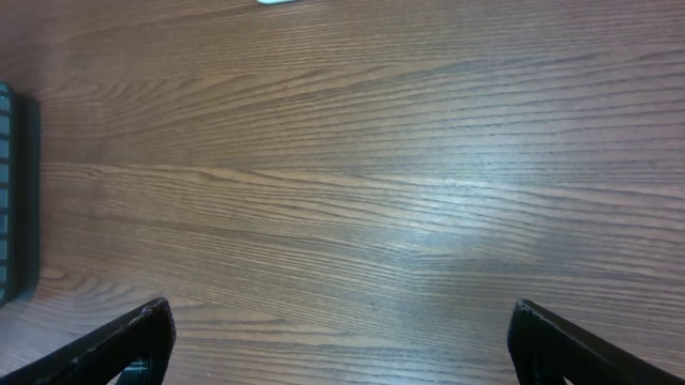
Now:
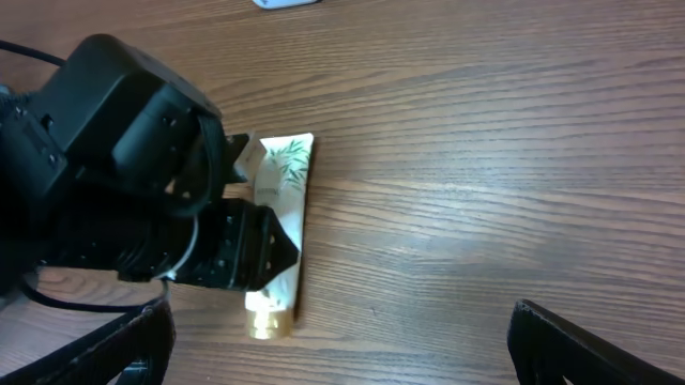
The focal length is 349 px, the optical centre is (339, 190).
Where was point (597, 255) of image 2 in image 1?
[598, 249]
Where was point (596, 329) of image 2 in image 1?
[596, 324]
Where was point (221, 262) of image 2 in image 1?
moved
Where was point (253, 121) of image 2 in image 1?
[252, 117]
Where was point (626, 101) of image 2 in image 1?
[627, 94]
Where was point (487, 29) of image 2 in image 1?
[487, 23]
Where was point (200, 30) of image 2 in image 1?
[199, 25]
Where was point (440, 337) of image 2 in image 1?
[440, 332]
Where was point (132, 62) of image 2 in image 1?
moved
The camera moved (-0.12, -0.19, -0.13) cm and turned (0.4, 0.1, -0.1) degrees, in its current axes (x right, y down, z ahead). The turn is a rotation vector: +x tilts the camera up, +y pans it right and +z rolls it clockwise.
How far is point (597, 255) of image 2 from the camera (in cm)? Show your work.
In image 1: (598, 249)
Lens distortion: small
Corrected for the turn = (598, 249) rotated by (-0.4, -0.1, 0.1) degrees = (597, 252)
Disparity in y = 252 − 255 = -3 px, too small to triangulate
Depth by eye ≈ 29.4 cm
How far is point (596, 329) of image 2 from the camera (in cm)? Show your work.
In image 1: (596, 324)
Lens distortion: small
Corrected for the turn = (596, 324) rotated by (-0.4, -0.1, 0.1) degrees = (596, 327)
Disparity in y = 327 − 329 = -2 px, too small to triangulate
Depth by eye ≈ 28.8 cm
